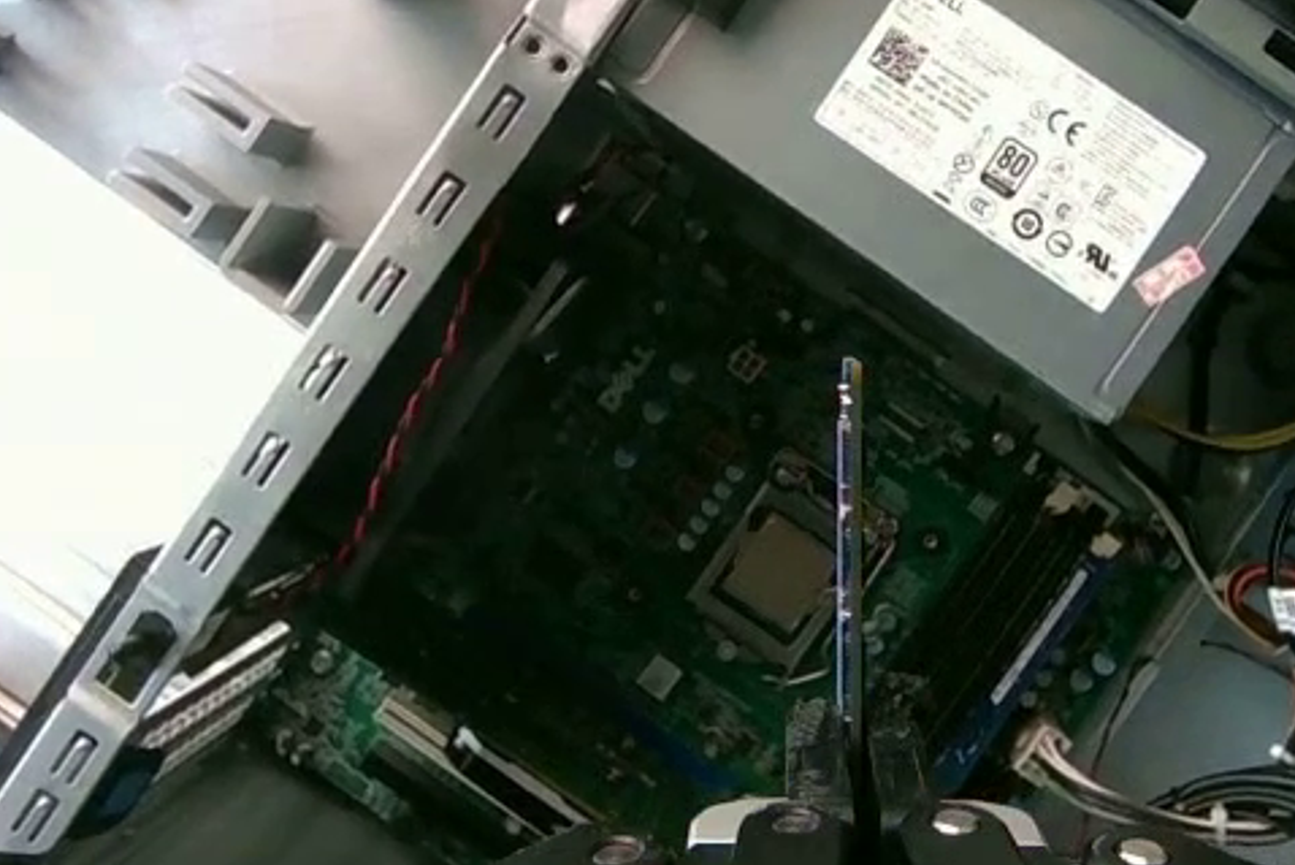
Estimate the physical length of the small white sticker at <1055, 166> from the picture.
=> 7.7 cm
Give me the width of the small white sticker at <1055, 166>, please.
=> 4.2 cm
